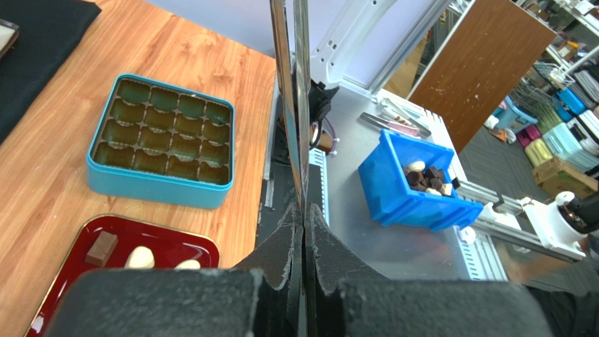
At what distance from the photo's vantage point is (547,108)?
3439mm

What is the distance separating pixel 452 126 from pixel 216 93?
2377 mm

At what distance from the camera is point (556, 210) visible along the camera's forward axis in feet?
2.724

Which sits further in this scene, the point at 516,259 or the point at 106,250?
the point at 516,259

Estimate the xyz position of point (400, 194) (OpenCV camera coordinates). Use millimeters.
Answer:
(177, 45, 559)

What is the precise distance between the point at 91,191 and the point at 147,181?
0.257 feet

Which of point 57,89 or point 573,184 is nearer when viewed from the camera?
point 57,89

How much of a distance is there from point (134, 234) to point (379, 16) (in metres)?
0.454

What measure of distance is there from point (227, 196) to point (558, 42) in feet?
15.394

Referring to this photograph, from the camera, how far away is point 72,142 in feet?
1.481

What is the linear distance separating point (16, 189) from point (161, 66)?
328 millimetres

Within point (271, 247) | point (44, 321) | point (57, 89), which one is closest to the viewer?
point (271, 247)

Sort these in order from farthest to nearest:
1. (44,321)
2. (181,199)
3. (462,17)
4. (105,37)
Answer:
(462,17) → (105,37) → (181,199) → (44,321)

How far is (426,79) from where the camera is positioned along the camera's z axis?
7.618ft

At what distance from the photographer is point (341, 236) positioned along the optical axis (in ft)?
1.851

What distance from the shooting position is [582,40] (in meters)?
3.572

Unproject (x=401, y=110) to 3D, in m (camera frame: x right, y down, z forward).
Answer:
(0.298, -0.171, 0.940)

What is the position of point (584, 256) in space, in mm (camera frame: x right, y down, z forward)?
(759, 234, 835)

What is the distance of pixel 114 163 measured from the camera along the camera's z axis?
1.369ft

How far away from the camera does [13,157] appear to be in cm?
40.5

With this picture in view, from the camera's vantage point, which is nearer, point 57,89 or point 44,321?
point 44,321

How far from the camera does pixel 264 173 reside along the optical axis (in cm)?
57.9

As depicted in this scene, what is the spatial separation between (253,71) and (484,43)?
6.906ft
